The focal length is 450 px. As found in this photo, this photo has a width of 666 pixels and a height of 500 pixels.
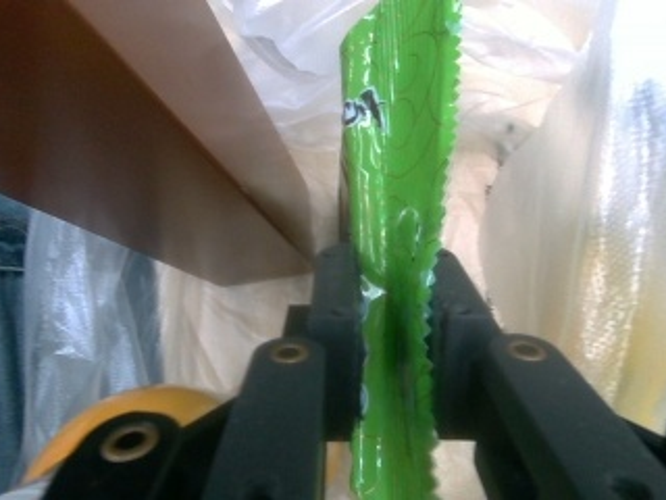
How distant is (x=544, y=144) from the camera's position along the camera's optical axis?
134 mm

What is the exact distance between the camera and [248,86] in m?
0.148

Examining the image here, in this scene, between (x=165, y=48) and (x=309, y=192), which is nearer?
(x=165, y=48)

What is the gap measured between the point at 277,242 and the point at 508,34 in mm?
126

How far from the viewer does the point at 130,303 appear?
0.234 meters

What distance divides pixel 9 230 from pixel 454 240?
28.1cm

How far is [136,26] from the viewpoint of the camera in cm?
7.7

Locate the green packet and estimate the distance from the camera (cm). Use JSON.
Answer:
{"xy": [396, 209], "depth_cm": 9.0}

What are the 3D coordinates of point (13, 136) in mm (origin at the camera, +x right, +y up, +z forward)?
(-60, 21, 85)

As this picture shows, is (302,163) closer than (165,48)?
No

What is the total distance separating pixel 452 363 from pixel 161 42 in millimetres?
79

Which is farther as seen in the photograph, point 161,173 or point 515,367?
point 161,173

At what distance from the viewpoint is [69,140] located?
0.290ft

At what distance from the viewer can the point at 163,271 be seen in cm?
24.3

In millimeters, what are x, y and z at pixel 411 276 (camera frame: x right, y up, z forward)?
(15, -5, 84)

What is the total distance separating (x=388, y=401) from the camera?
0.087 metres

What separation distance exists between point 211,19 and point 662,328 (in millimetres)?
135

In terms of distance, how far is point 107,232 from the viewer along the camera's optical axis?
0.460ft
